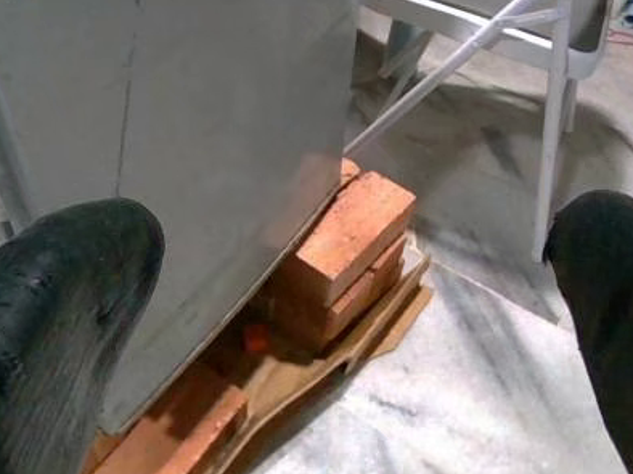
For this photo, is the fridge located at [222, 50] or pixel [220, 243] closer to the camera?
fridge located at [222, 50]
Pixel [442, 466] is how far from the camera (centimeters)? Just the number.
86.9
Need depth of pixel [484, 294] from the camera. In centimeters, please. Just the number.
104.5
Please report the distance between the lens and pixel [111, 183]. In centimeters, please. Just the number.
45.7
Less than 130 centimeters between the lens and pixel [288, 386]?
yes
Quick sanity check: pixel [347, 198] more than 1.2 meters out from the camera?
no
